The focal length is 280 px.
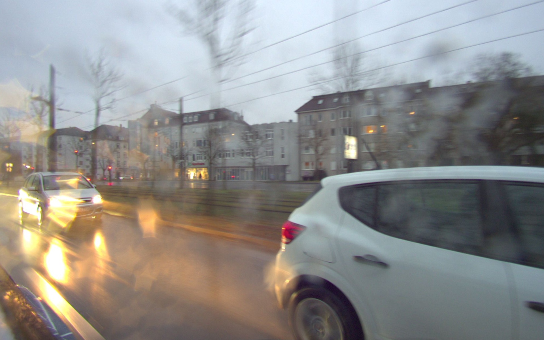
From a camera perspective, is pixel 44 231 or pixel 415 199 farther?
pixel 44 231

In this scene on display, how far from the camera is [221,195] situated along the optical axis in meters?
18.7

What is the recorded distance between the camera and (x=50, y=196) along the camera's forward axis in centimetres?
911

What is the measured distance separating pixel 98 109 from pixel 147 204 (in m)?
5.75

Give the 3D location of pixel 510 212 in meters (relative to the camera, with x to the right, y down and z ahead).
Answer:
(1.29, 0.23, 1.50)

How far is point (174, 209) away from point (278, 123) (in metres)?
44.5

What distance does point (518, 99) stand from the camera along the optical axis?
21556 millimetres

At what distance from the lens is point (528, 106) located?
23.8 metres

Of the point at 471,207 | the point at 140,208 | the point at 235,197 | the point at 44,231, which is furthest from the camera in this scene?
the point at 235,197

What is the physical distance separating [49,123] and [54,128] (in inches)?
15.1

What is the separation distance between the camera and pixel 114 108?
14.6m

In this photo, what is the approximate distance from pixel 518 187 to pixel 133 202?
15.0m

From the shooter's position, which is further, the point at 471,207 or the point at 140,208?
the point at 140,208

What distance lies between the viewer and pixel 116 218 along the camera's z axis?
32.6 feet

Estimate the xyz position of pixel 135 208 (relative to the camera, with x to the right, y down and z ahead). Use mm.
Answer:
(-5140, 1492, 10951)

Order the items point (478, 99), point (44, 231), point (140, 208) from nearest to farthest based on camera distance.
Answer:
point (44, 231), point (140, 208), point (478, 99)

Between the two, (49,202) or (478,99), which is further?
(478,99)

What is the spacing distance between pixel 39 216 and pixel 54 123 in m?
12.7

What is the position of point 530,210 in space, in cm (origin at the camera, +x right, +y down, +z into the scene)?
(137, 21, 147)

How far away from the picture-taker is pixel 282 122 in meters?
54.1

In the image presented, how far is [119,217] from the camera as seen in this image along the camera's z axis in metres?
9.82

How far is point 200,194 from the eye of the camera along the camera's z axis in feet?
62.9

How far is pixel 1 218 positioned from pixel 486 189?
14.3 meters
